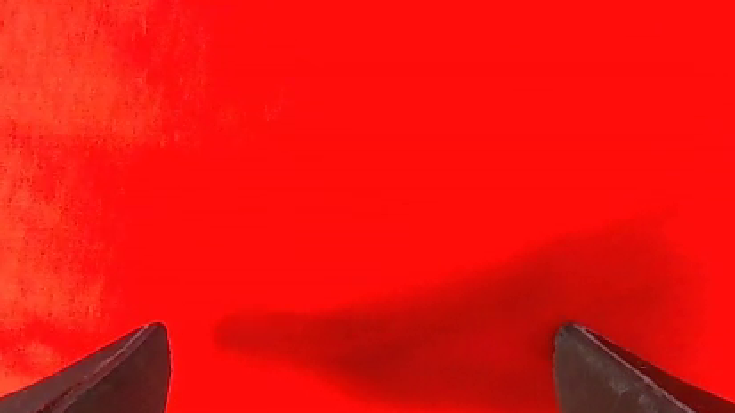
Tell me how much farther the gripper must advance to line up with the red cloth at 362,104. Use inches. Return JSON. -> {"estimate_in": 1.3}
